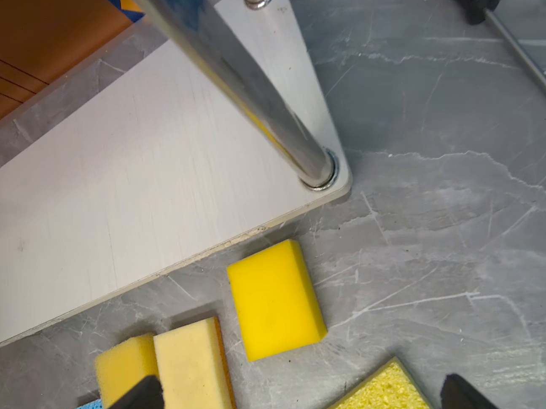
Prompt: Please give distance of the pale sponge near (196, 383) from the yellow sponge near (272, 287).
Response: About 12.3cm.

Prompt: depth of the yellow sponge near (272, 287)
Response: About 25.0cm.

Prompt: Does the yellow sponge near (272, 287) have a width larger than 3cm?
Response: Yes.

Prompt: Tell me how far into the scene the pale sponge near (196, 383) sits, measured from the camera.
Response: About 27.6cm.

